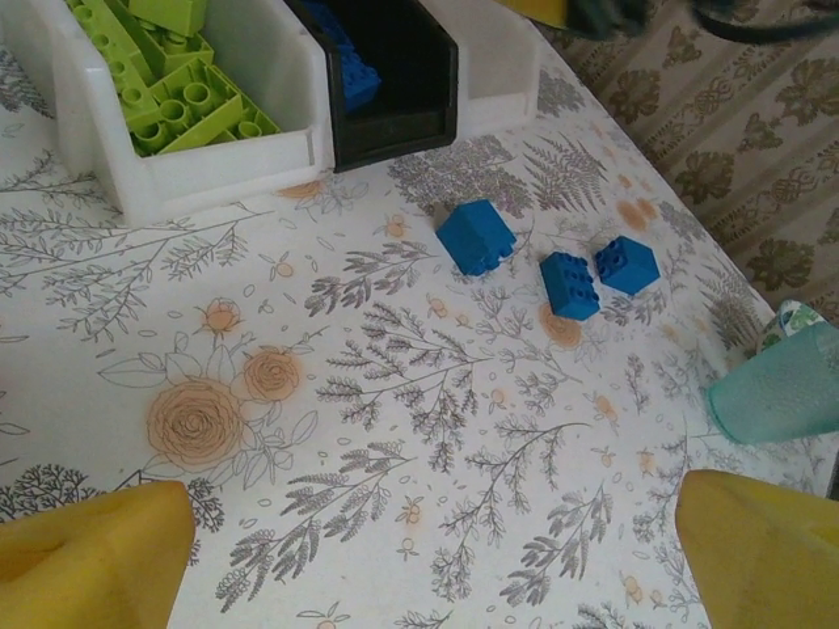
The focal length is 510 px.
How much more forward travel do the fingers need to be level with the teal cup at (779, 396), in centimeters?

24.0 centimeters or so.

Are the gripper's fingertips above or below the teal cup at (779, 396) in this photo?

The gripper's fingertips appear below the teal cup at (779, 396) in the photo.

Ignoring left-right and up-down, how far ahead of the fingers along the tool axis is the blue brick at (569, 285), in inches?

Something like 11.2 inches.

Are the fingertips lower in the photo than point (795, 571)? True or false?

False.

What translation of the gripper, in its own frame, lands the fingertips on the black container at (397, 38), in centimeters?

It's 2.2 centimeters to the left, 9.2 centimeters up and 35.6 centimeters forward in the gripper's frame.

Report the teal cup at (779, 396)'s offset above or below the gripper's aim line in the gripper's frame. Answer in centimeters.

For the arm to point straight at the teal cup at (779, 396), its up/down shift in gripper coordinates is 14.4 centimeters down.

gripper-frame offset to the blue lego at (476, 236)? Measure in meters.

The fingertips will meet the blue lego at (476, 236) after a gripper-frame move of 0.032 meters to the right, 0.029 meters down and 0.259 meters forward.

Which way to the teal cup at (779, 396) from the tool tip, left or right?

Right, no doubt.

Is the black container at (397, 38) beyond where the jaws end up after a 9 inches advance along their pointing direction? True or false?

true

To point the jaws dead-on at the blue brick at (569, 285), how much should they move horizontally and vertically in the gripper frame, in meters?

The in-plane displacement from the gripper axis to the blue brick at (569, 285) amounts to 0.106 meters to the right and 0.074 meters down.

